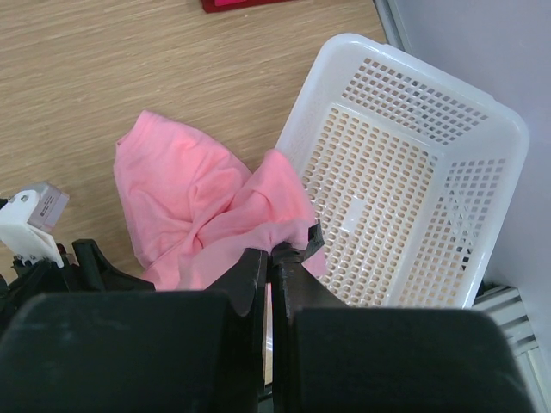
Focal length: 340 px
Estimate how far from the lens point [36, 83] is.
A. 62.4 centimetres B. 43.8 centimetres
B. 43.8 centimetres

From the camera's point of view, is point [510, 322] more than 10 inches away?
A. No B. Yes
B. Yes

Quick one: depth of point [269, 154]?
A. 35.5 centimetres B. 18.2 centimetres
A. 35.5 centimetres

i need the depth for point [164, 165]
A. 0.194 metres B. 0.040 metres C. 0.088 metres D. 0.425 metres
D. 0.425 metres

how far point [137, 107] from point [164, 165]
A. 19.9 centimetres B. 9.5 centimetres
B. 9.5 centimetres

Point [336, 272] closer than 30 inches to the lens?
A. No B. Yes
B. Yes

